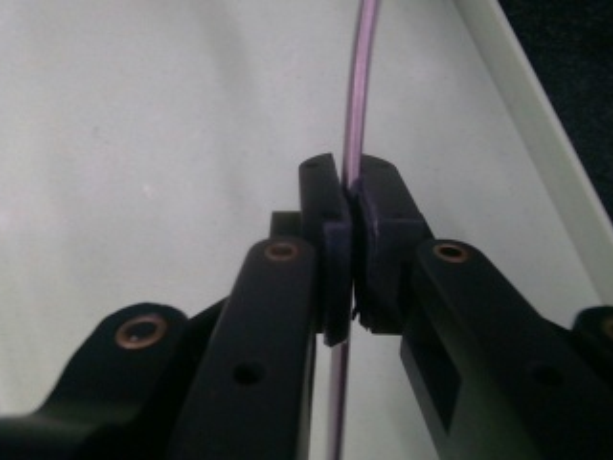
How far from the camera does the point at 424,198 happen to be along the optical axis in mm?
166

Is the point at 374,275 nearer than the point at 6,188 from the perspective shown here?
Yes

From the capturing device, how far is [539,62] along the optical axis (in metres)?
0.177

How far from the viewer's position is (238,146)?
0.181 metres

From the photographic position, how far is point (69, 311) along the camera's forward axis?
18.4cm

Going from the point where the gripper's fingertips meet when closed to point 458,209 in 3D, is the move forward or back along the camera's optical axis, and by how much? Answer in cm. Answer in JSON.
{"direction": "forward", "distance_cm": 5.6}

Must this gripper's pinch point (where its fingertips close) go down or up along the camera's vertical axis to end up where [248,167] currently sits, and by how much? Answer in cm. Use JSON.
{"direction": "up", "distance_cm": 2.2}

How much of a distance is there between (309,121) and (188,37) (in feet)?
0.230

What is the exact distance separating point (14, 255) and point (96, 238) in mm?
41

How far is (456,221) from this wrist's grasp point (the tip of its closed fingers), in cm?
7.7

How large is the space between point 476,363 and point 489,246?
0.114 metres

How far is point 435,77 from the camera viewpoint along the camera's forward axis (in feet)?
0.560

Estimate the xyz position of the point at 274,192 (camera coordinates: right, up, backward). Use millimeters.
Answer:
(-13, 16, -176)

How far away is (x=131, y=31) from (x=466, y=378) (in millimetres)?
205

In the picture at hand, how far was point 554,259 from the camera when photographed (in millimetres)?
156

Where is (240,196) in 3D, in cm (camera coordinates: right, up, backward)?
(-2.8, 1.4, -17.8)

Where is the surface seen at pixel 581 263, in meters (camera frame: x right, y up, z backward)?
(0.104, -0.013, -0.155)

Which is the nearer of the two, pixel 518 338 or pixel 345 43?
pixel 518 338

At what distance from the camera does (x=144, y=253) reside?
18.2 cm

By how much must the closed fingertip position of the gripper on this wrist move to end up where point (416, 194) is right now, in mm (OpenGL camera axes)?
(38, 10, -59)

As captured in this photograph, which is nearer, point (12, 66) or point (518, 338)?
point (518, 338)

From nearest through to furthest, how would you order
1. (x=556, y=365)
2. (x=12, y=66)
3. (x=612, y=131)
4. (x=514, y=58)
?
(x=556, y=365)
(x=514, y=58)
(x=612, y=131)
(x=12, y=66)

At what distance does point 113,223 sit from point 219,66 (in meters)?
0.084

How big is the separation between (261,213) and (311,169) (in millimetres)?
70

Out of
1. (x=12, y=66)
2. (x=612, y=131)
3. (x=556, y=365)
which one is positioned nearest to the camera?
(x=556, y=365)

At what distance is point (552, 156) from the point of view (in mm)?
156

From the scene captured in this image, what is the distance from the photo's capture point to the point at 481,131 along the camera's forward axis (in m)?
0.166
